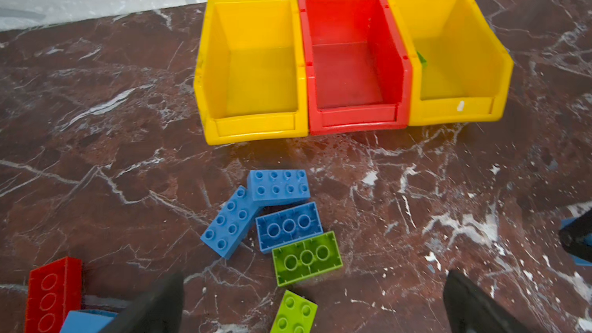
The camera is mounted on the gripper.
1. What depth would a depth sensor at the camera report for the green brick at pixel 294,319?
About 0.235 m
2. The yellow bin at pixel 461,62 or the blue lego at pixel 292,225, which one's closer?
The blue lego
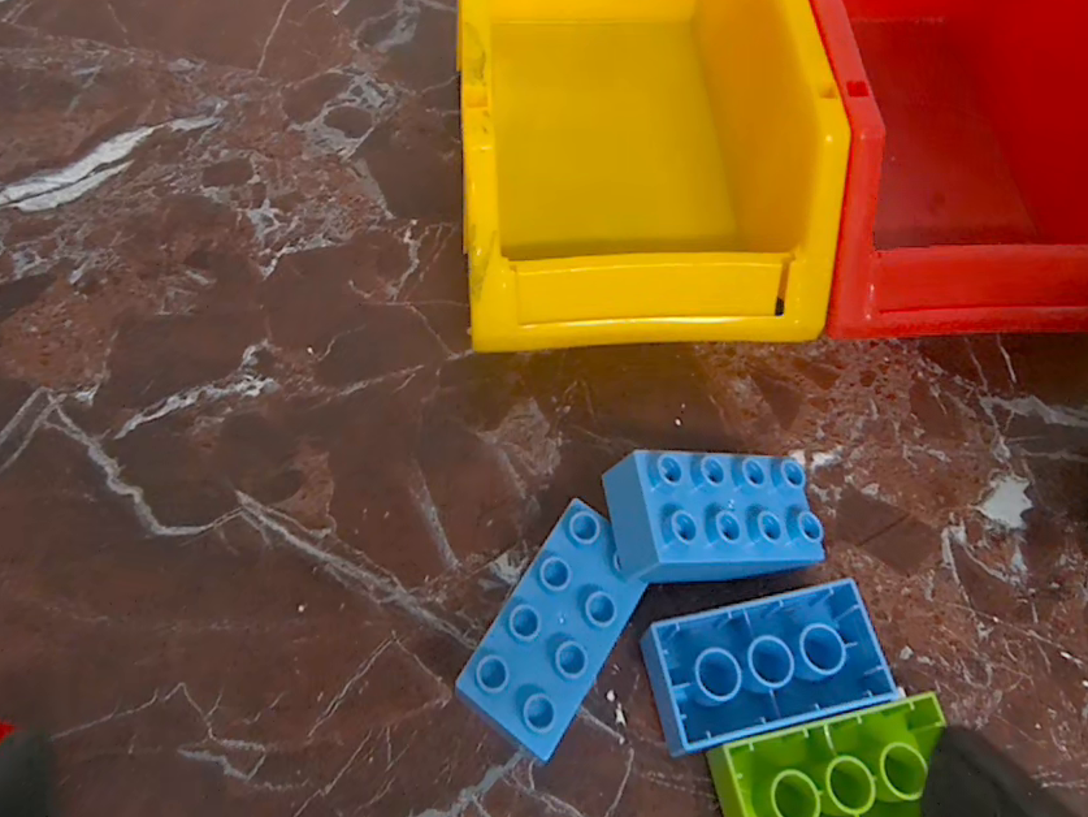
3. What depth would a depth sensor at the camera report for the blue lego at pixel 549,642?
About 0.255 m
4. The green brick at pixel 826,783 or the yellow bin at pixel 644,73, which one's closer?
The green brick
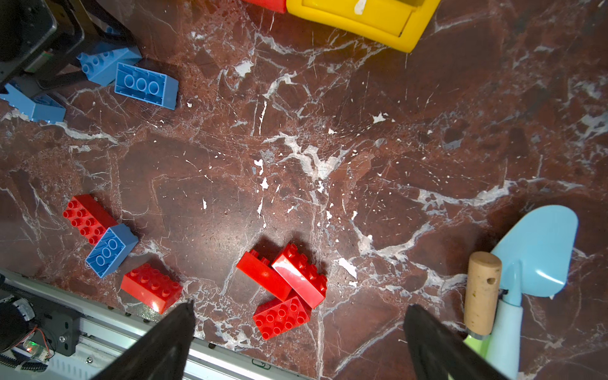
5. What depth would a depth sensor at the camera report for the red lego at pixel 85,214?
About 0.282 m
